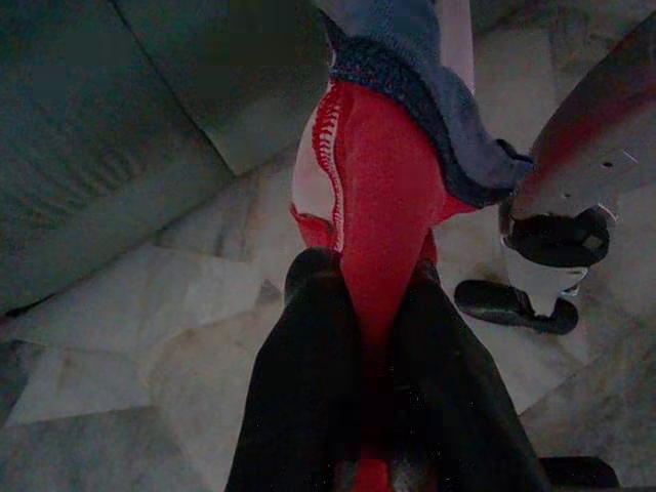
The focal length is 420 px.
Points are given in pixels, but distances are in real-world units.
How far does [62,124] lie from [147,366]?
0.453 meters

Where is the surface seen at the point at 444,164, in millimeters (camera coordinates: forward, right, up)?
(69, 19, 14)

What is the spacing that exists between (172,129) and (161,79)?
7.1cm

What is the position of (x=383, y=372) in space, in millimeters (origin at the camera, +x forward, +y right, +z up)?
(67, 9, -20)

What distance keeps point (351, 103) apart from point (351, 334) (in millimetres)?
36

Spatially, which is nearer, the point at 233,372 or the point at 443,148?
the point at 443,148

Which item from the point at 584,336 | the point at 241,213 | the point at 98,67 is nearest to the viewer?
the point at 98,67

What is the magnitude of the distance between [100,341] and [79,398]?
0.340ft

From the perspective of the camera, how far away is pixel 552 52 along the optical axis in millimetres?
832

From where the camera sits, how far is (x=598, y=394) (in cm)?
59.2

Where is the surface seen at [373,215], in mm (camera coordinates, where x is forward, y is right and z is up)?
(64, 7, 5)

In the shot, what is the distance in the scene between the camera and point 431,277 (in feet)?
0.235

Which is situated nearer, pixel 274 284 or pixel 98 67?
pixel 98 67

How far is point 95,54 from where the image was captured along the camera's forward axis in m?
0.463

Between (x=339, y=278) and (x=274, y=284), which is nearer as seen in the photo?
(x=339, y=278)

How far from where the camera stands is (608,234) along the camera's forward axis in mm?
331

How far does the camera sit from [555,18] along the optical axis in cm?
85.4

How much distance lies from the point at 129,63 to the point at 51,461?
27.06 inches

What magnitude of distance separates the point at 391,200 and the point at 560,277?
1.277 ft

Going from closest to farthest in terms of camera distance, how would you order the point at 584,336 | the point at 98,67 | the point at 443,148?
the point at 443,148 → the point at 98,67 → the point at 584,336

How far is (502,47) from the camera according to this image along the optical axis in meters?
0.854

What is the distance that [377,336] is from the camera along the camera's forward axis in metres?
0.067

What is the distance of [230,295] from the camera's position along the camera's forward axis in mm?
760
